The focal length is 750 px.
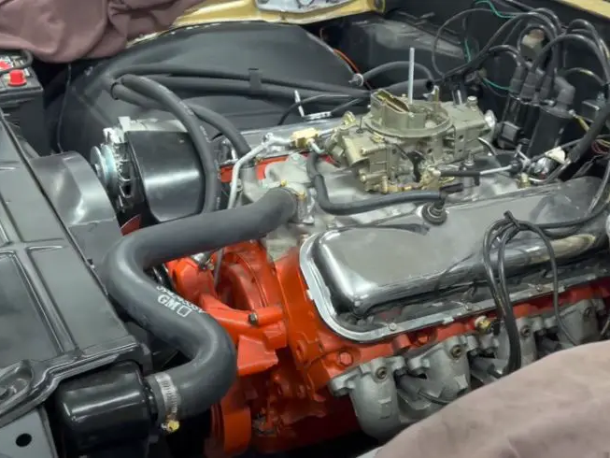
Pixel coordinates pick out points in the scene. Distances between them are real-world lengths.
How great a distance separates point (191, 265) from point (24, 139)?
2.24 feet

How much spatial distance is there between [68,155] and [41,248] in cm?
42

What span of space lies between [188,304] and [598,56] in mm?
1052

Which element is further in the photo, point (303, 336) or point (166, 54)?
point (166, 54)

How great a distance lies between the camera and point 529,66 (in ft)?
5.82

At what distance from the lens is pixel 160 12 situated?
2387 millimetres

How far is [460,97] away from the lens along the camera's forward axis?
6.64 feet

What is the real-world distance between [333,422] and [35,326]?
29.8 inches

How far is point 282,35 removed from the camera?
2.45 m

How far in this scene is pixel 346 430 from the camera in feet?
5.55

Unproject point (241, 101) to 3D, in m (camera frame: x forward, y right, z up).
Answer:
(2.18, -0.18, 0.37)

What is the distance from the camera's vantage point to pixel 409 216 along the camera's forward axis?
147 cm

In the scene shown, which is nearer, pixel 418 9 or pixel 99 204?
pixel 99 204

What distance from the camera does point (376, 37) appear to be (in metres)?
2.49

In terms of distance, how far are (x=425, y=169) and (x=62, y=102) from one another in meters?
1.34

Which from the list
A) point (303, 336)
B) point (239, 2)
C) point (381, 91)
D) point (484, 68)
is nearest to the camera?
point (303, 336)

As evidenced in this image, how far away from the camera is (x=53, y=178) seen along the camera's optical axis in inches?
62.9

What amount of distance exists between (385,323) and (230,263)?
385mm

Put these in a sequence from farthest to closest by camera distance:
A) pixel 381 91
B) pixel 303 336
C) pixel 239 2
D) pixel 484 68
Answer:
pixel 239 2
pixel 484 68
pixel 381 91
pixel 303 336

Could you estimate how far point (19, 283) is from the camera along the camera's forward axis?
1209 mm

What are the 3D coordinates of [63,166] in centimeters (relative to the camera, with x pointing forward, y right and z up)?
(163, -51, 13)

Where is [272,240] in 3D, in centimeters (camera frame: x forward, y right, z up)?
(151, -7, -2)
